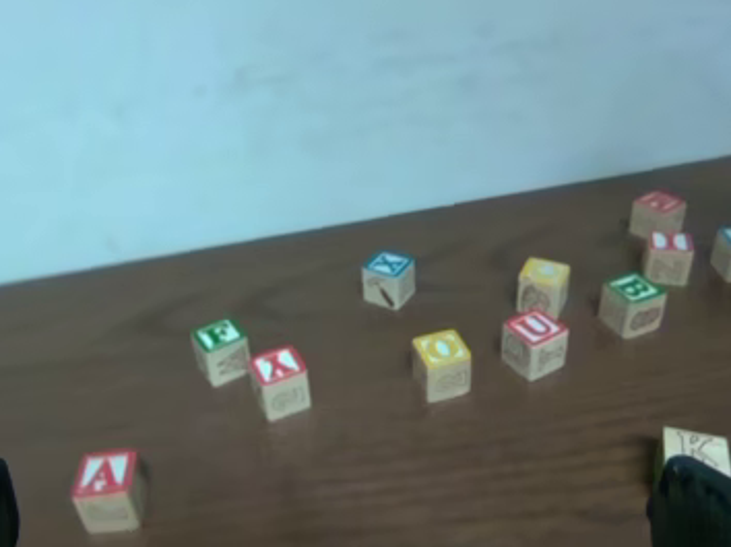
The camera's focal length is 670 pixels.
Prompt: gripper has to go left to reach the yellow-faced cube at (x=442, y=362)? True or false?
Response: false

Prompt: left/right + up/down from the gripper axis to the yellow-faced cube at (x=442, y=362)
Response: 70 mm to the right and 166 mm down

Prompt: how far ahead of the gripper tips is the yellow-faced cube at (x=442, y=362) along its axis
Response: 272 mm

